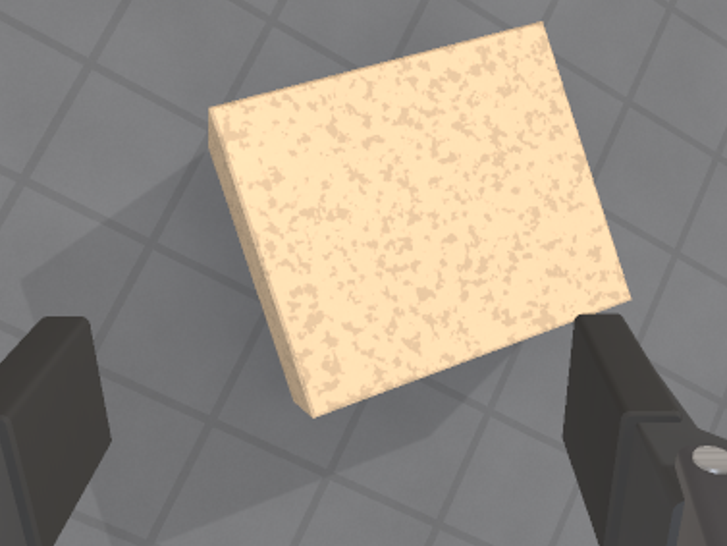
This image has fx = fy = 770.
Operator: Which sits in front relative to the camera, the spot at pixel (481, 433) or the box seen at (415, 215)? Tell me briefly.
Robot: The box seen at (415, 215) is in front.
Operator: Estimate how far from the lens the spot at pixel (240, 518) is. Tell me briefly.
Robot: Approximately 20.7 cm.
Operator: how much further is the spot at pixel (502, 471) than the spot at pixel (299, 199) from the cam
Tell me briefly.
Robot: The spot at pixel (502, 471) is farther by 4.8 cm.
Operator: Camera-to-spot at pixel (263, 58) range? Tell me briefly.
Robot: Maybe 21.6 cm.
